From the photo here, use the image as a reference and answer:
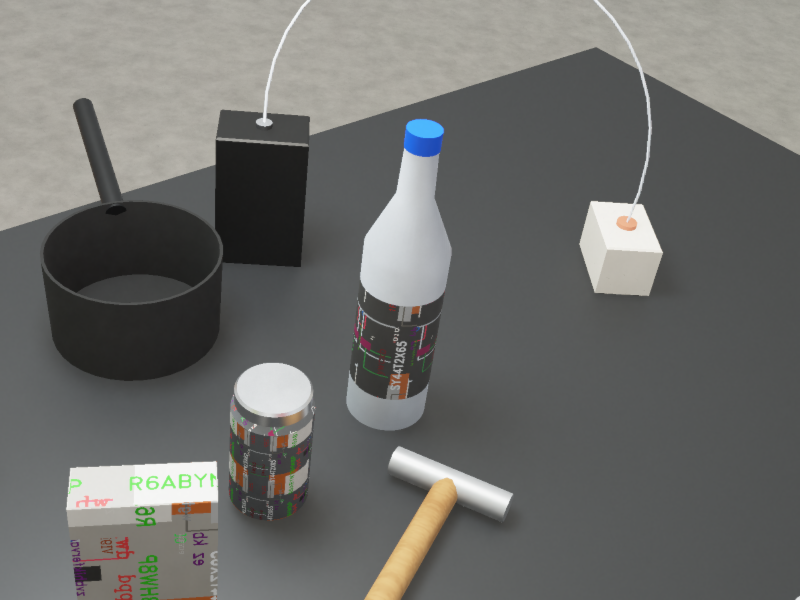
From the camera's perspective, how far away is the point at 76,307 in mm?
964

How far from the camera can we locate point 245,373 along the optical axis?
854 mm

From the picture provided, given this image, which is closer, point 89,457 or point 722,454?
point 89,457

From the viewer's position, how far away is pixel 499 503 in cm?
91.3

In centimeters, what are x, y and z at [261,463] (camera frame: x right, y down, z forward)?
(-11.1, 13.1, 85.0)

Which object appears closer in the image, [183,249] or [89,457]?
[89,457]

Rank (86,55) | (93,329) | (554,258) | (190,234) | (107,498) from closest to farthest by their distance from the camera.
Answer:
(107,498) → (93,329) → (190,234) → (554,258) → (86,55)

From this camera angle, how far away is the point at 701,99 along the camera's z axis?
323.7cm

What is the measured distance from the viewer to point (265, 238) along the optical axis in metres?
1.154

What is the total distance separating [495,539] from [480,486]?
46 mm

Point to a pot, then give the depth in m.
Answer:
(130, 271), 1.129 m

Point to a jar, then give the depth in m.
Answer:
(270, 441), 0.834 m

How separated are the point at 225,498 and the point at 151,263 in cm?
31.9

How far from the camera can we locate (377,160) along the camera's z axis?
1382mm

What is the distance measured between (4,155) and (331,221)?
5.209 ft

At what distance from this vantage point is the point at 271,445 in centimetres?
83.7

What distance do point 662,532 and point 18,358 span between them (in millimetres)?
621

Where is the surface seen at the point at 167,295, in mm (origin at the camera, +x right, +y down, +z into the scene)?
(-243, -5, 1112)

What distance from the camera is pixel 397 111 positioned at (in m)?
1.492
